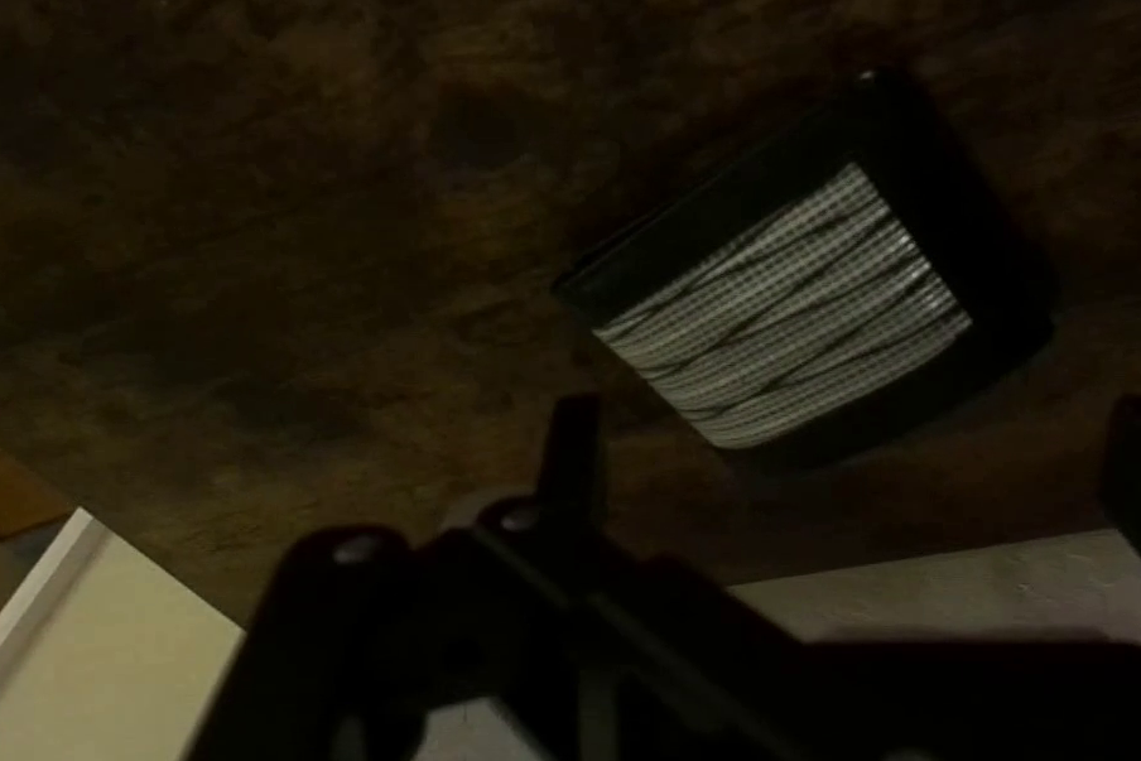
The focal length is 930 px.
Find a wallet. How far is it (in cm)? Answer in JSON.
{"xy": [785, 314], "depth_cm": 24.8}
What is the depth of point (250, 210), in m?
0.284
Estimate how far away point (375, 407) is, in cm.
34.0
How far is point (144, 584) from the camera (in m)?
0.686
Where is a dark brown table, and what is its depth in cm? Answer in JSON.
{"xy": [251, 163], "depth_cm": 27.2}
